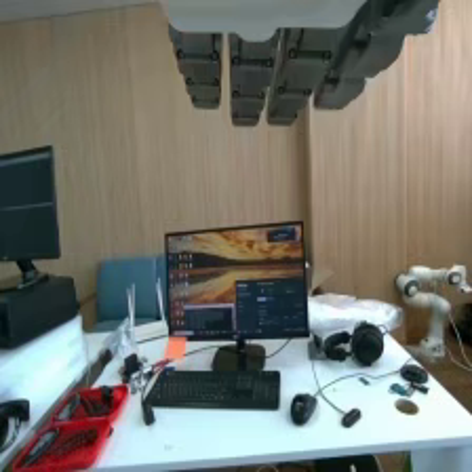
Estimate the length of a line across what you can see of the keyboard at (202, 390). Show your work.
Physical size ≈ 42.5 cm
Edge pixels: (150, 390), (279, 390)
Size in pixels = 279 - 150 = 129 px
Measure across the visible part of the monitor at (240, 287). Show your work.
Physical size ≈ 51.5 cm
Edge pixels: (168, 293), (305, 282)
Size in pixels = √((305 - 168)² + (293 - 282)²) = 137 px
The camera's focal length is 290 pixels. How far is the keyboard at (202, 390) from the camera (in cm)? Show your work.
Depth = focal length · physical size / size in pixels = 290 · 42.5 / 129 = 95.5 cm
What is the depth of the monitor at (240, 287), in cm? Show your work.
Depth = focal length · physical size / size in pixels = 290 · 51.5 / 137 = 109.0 cm
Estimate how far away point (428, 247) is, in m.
2.550
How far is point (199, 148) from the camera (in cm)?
263.5
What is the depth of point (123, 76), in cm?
260.8
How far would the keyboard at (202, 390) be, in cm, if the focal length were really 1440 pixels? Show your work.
Depth = focal length · physical size / size in pixels = 1440 · 42.5 / 129 = 474.4 cm
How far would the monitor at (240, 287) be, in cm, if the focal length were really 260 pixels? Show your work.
Depth = focal length · physical size / size in pixels = 260 · 51.5 / 137 = 97.7 cm
